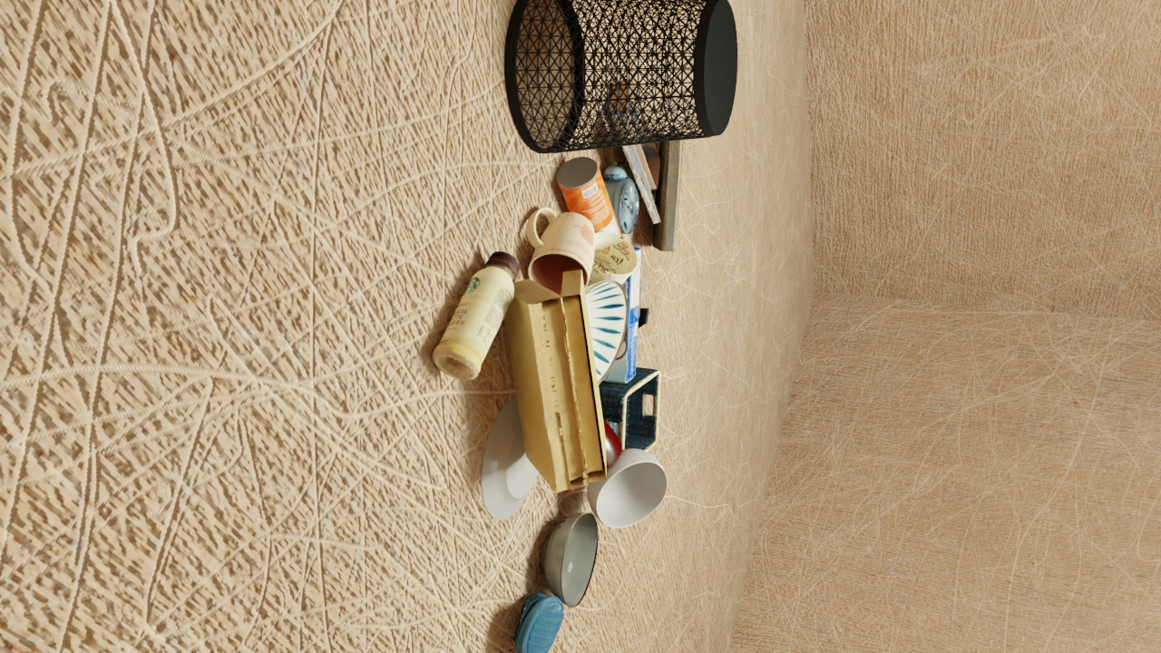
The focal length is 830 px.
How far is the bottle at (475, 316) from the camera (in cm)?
97.6
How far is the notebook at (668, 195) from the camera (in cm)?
150.4
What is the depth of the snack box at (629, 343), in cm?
140.3
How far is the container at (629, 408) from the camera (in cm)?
146.1
